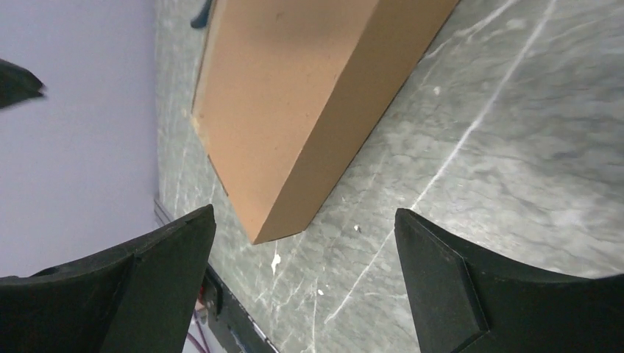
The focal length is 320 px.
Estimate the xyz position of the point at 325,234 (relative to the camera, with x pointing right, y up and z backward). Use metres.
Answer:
(0.008, -0.058, -0.313)

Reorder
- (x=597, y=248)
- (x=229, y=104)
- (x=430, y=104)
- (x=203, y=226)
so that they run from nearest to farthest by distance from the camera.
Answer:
(x=203, y=226), (x=597, y=248), (x=430, y=104), (x=229, y=104)

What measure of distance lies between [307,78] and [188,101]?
413 mm

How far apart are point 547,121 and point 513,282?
142mm

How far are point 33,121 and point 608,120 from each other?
81.4cm

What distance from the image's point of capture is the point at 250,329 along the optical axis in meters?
0.467

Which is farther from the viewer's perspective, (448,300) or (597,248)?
(597,248)

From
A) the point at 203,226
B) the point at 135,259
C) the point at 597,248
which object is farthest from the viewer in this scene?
the point at 597,248

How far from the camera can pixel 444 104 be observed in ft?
0.679

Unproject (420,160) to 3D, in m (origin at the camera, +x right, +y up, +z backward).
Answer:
(0.072, 0.010, -0.225)

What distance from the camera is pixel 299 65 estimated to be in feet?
0.711

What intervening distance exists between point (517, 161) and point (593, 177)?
0.111 feet

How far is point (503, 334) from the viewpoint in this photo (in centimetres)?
6.3

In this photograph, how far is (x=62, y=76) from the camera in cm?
60.6

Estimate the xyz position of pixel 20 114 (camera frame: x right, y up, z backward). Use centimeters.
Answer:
(-55.0, 11.2, -58.4)

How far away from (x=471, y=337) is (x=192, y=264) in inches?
3.85

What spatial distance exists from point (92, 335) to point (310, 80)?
0.177 m

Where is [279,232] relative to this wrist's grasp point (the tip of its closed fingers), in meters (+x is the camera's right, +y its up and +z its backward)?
(-0.031, -0.036, -0.156)

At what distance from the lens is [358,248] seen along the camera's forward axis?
280mm

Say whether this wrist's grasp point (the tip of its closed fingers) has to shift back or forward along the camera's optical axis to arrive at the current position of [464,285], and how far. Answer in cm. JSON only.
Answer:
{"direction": "back", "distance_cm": 7.1}

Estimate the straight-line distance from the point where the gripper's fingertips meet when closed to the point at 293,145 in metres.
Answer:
0.093

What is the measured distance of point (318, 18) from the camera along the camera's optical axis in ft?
0.645

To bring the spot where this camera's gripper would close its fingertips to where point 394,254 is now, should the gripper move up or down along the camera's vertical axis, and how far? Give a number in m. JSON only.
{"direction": "down", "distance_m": 0.044}

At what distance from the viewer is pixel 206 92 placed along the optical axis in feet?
1.104

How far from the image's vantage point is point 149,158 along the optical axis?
753 mm

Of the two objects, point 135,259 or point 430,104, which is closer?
point 135,259

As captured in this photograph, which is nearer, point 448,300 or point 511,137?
point 448,300
